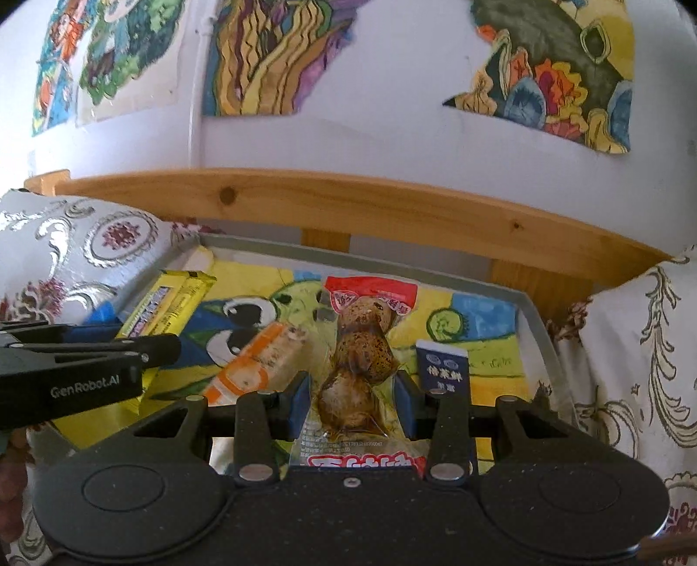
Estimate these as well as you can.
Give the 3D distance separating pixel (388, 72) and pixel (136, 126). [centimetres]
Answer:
36.3
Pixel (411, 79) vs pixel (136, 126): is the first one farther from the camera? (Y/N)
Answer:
N
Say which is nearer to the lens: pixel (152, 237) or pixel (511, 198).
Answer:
pixel (152, 237)
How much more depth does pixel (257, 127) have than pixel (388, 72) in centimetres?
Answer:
4.9
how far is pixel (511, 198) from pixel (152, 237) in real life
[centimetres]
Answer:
38.1
